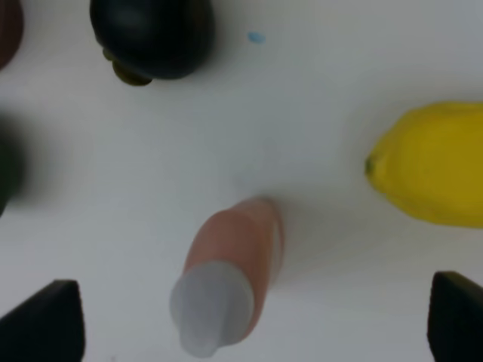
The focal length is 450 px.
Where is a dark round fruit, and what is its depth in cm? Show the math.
Location: (151, 38)
Opposite edges: (96, 39), (213, 39)
Apparent span = 213 - 96 = 117 px
Physical span ≈ 5.9 cm
Depth = focal length · physical span / apparent span = 450 · 5.9 / 117 = 22.7 cm
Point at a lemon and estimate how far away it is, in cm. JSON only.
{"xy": [435, 161], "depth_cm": 20.5}
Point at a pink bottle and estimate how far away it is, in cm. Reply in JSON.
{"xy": [226, 279], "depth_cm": 16.0}
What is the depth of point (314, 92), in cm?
26.5
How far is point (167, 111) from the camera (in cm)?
27.5
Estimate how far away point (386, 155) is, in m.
0.222
